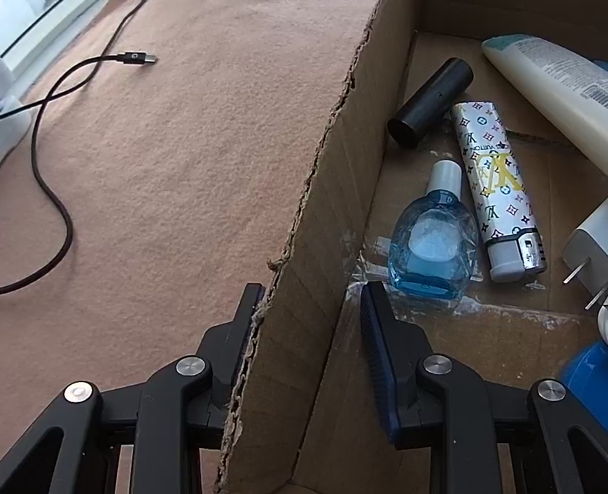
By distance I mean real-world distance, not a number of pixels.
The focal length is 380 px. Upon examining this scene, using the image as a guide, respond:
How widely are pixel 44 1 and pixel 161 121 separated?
11.94 inches

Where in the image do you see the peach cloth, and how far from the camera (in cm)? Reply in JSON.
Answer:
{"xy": [175, 155], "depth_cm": 18.9}

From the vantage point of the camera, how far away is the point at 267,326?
0.253 feet

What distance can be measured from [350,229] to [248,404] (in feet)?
0.236

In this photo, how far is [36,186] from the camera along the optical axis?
20.1 cm

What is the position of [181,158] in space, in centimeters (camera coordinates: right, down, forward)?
(-6.4, -4.5, 18.6)

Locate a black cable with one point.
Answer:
[36, 169]

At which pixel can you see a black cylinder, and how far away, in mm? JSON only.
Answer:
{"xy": [432, 99], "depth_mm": 150}

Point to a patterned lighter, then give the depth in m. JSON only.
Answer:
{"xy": [494, 180], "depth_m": 0.133}

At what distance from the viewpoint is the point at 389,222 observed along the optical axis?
14.7 cm

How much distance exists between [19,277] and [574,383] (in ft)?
0.843

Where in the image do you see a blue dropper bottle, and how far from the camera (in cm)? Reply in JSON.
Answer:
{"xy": [432, 248], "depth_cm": 12.2}

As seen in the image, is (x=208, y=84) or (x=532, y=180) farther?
(x=208, y=84)

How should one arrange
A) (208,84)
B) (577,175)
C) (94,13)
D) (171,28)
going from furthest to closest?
(94,13) → (171,28) → (208,84) → (577,175)

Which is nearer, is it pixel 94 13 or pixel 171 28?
pixel 171 28

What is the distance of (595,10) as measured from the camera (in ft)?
0.451

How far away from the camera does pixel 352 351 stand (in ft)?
0.411

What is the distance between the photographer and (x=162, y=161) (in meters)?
0.188

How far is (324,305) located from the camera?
111 mm

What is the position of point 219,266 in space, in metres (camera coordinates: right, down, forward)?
(-0.035, 0.009, 0.156)

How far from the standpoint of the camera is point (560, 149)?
0.480 ft

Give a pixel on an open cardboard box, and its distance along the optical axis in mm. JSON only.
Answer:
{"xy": [324, 180], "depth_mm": 96}

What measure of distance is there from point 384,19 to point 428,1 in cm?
8.4
